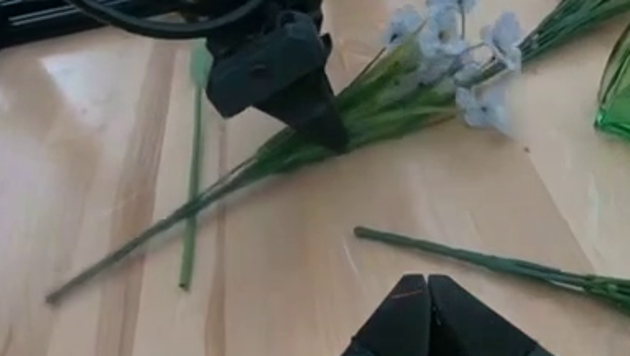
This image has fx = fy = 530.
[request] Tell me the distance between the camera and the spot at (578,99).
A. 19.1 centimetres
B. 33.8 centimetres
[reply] B
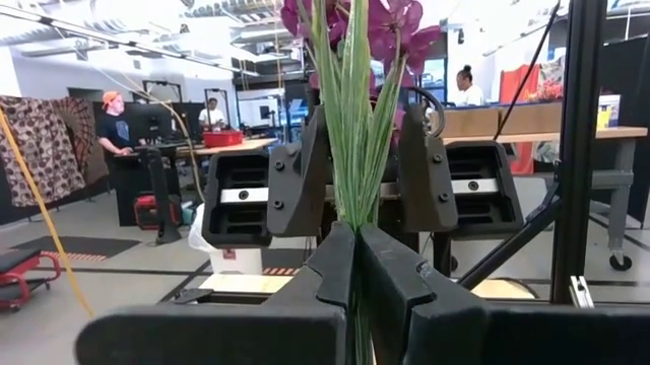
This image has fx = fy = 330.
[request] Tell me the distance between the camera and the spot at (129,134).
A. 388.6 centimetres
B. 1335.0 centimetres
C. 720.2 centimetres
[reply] A
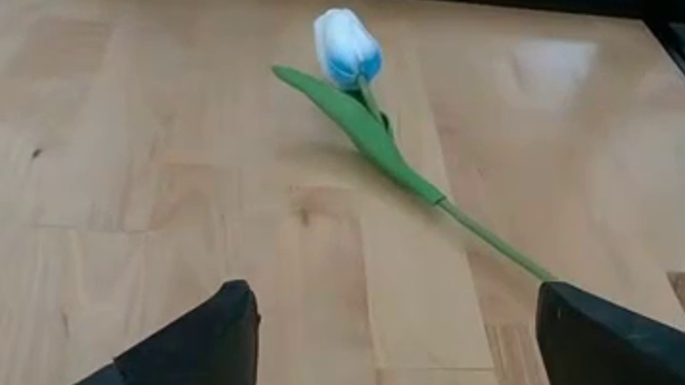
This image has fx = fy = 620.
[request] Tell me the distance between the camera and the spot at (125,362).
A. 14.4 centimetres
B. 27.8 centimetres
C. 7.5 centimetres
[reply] C
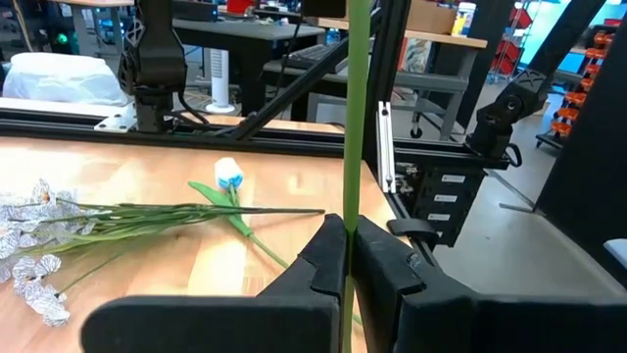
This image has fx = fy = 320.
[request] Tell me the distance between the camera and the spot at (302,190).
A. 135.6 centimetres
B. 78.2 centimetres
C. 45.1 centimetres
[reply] C
